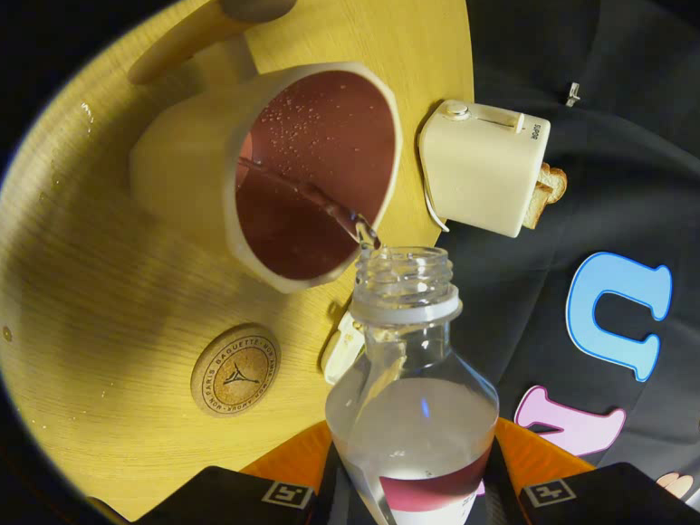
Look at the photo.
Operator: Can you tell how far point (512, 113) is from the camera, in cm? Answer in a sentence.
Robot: Relative to the camera, point (512, 113) sits at a depth of 28.5 cm.
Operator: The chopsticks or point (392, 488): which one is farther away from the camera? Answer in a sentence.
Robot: I can't find the chopsticks in this picture.
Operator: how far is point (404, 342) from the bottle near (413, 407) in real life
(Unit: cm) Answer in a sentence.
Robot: Point (404, 342) lies at a distance from the bottle near (413, 407) of about 2.3 cm.
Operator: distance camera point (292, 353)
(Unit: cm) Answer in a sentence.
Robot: The camera is separated from point (292, 353) by 26.3 cm.
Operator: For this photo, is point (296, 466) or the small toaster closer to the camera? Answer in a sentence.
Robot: In the depth comparison of point (296, 466) and the small toaster, the closer one is point (296, 466).
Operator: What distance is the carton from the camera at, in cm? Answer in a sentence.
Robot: No carton in view, so I can't say.
